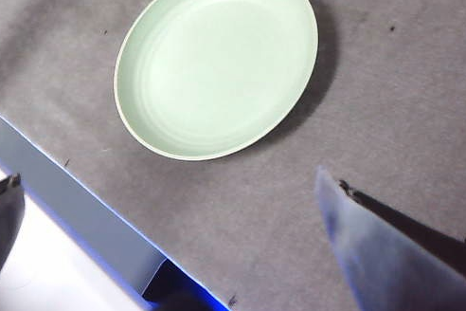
Input: Would the pale green plate at (217,57) remain out ahead of the end effector after it moves 20 inches forward? Return JSON.
Output: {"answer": false}
Input: Does the extended centerline of the gripper come within 0.9 inches of the pale green plate at (217,57)? Return JSON.
Output: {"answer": false}
